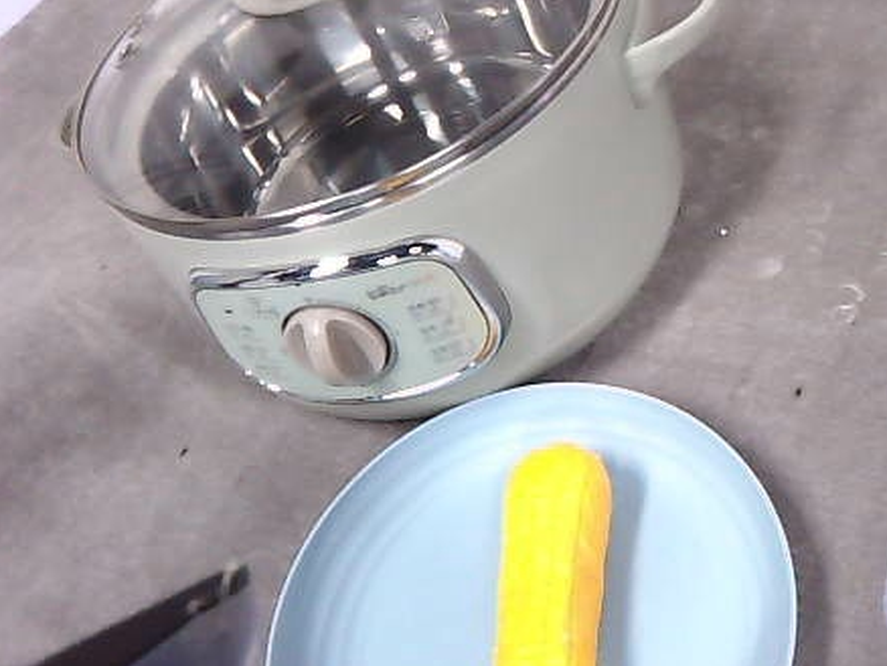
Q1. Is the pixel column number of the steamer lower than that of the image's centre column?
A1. No

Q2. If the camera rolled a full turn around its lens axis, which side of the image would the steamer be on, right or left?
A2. Right

